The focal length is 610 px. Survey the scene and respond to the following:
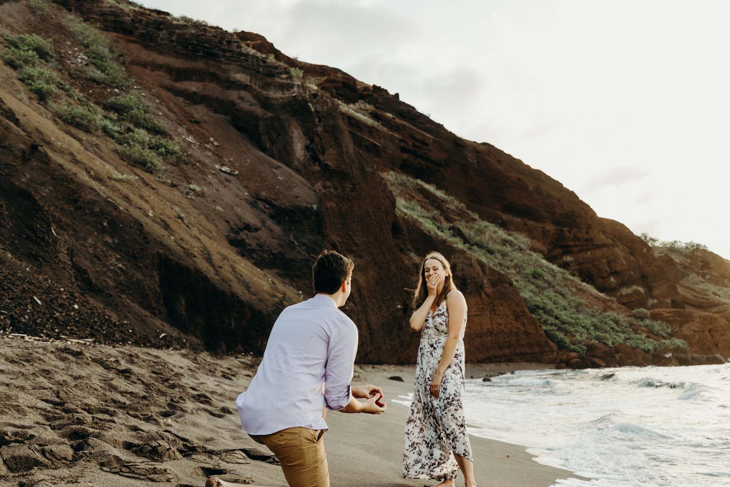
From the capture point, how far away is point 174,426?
4.30m

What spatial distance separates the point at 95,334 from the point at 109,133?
21.5 ft

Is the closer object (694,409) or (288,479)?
(288,479)

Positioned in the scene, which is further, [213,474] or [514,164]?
[514,164]

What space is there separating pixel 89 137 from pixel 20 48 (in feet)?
12.1

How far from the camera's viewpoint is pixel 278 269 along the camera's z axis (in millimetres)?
13468

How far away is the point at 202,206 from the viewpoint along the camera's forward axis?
1304 centimetres

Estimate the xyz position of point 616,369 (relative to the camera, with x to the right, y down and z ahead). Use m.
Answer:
(9.08, 4.53, 20.98)

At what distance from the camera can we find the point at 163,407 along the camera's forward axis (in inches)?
191

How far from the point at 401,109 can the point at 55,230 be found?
3617 cm

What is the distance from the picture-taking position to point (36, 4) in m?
16.7

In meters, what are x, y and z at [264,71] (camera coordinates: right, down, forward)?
(-2.86, -4.93, 18.17)

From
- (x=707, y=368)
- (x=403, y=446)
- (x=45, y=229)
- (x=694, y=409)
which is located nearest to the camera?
(x=403, y=446)

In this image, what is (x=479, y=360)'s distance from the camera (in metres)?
20.3

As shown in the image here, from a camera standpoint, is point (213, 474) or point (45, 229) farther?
point (45, 229)

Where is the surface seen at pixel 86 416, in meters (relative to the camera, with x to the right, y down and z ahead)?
(-1.69, 1.07, 3.84)

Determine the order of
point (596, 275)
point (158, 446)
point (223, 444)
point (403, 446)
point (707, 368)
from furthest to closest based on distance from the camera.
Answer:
1. point (596, 275)
2. point (707, 368)
3. point (403, 446)
4. point (223, 444)
5. point (158, 446)

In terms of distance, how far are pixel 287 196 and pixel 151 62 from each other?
19.1 feet

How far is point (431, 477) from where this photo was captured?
13.9ft

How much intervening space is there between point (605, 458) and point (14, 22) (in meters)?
16.1

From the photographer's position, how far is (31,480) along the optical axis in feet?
8.67

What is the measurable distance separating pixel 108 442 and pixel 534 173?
41.0 meters

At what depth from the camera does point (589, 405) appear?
11832 mm
